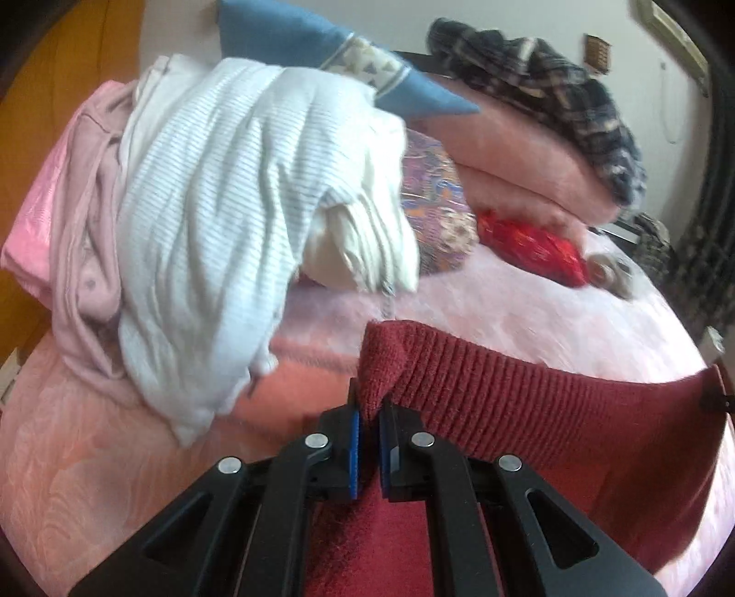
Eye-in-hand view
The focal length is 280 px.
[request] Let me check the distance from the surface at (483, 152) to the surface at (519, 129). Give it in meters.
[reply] 0.106
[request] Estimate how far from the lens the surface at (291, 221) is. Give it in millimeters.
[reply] 217
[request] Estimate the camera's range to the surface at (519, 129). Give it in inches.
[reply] 17.8
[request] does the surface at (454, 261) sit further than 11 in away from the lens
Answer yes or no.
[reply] yes
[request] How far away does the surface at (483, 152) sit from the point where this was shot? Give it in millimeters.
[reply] 507
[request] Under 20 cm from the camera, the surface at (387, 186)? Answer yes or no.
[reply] no
